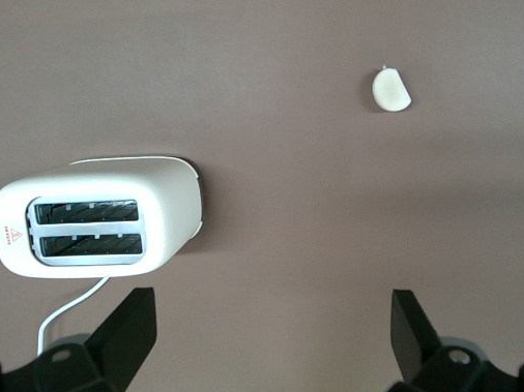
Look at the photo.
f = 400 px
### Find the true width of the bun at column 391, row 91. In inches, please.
1.8 in

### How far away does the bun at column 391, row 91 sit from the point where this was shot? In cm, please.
57.2 cm

